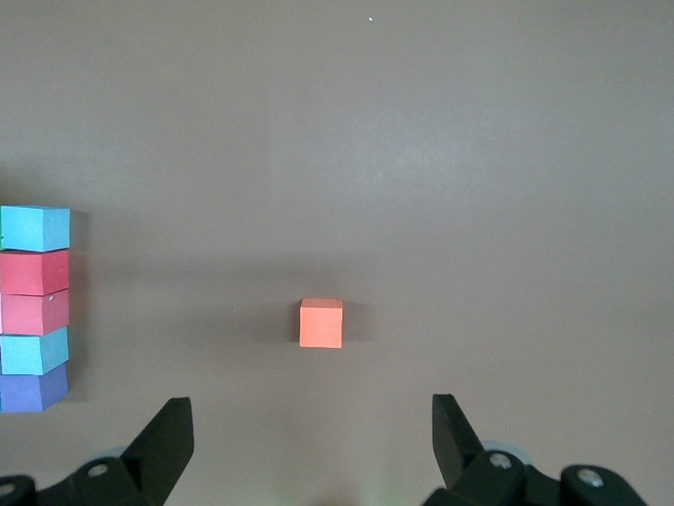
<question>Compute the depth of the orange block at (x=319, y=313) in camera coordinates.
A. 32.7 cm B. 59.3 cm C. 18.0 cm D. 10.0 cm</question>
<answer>B</answer>
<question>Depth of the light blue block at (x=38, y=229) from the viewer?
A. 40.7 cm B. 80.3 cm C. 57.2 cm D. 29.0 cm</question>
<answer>C</answer>
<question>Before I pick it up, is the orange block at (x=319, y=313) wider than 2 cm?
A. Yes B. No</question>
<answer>A</answer>
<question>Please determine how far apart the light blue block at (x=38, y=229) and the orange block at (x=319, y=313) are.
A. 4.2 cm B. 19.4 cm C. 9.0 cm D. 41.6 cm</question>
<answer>D</answer>
